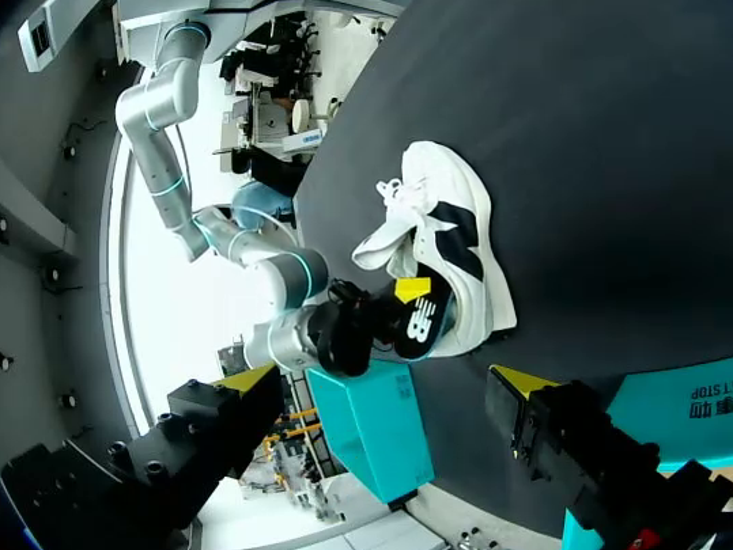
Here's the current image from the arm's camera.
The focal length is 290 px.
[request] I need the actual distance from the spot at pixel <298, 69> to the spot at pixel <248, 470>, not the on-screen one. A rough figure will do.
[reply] 17 feet
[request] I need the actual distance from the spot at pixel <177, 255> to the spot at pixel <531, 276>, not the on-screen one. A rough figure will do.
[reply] 11 feet
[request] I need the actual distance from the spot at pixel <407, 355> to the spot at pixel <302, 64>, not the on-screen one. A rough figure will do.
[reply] 14 feet
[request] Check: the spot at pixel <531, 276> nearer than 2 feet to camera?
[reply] Yes
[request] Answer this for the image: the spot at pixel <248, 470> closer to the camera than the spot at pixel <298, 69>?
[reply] Yes
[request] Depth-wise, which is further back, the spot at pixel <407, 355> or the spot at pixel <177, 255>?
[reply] The spot at pixel <177, 255>
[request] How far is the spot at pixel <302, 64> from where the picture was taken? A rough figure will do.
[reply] 10 feet
